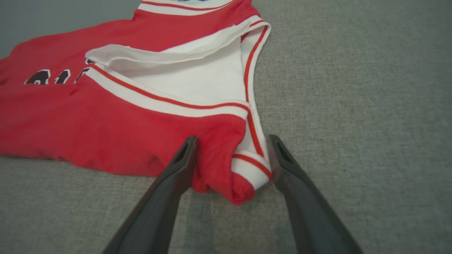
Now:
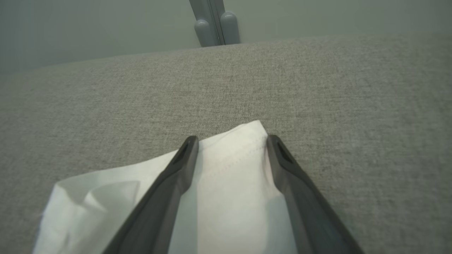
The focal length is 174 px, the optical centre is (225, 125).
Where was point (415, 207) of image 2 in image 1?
[284, 31]
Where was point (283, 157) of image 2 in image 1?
on the gripper
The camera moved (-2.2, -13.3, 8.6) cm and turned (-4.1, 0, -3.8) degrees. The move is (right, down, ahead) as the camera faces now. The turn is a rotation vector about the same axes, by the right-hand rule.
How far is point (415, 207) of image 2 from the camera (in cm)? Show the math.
Same point in image 1: (284, 31)
Lens distortion: too large to triangulate
Estimated depth ≈ 7.2 cm
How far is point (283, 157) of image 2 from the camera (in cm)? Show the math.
Same point in image 1: it moves with the camera, so can't triangulate
Estimated depth ≈ 8.4 cm
